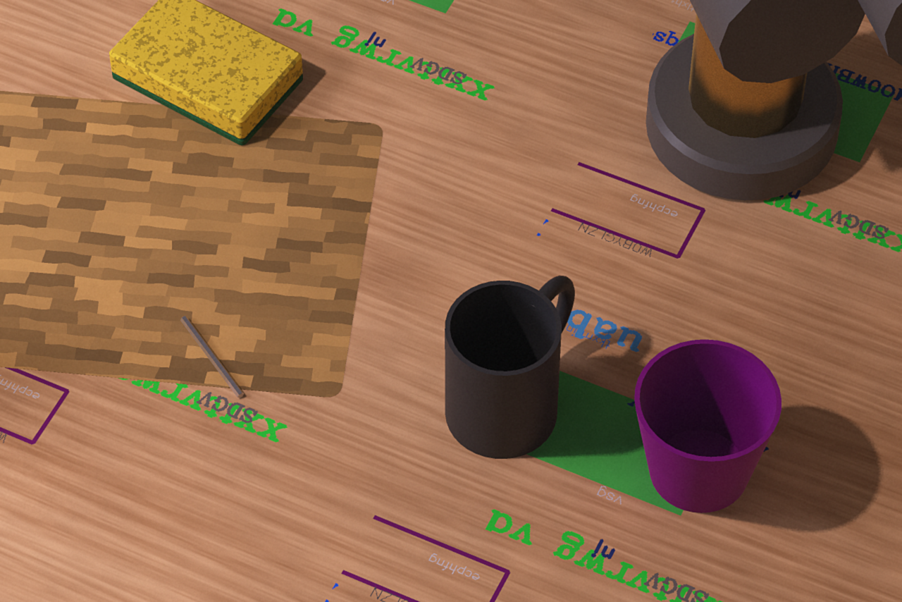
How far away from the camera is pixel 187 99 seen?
1921mm

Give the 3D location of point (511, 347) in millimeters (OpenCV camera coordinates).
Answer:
(37, 28, 1801)

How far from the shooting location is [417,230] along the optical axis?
1.89 meters

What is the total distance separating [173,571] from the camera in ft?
5.70

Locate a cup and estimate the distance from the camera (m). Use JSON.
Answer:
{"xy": [705, 421], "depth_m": 1.786}

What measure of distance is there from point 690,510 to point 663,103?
28.8 cm

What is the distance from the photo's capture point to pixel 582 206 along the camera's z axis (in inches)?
74.66

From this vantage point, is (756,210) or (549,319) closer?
(549,319)

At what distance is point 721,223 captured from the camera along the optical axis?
1.89 metres

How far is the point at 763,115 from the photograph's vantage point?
1.87 metres

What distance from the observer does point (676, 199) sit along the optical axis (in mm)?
1900

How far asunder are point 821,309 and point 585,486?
199mm

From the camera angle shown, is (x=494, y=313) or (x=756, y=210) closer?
(x=494, y=313)

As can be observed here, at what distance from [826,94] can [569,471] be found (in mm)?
318

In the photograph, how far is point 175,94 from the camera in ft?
6.32

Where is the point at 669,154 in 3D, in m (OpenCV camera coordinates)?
(0.140, -0.094, 1.896)

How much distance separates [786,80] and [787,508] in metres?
0.27
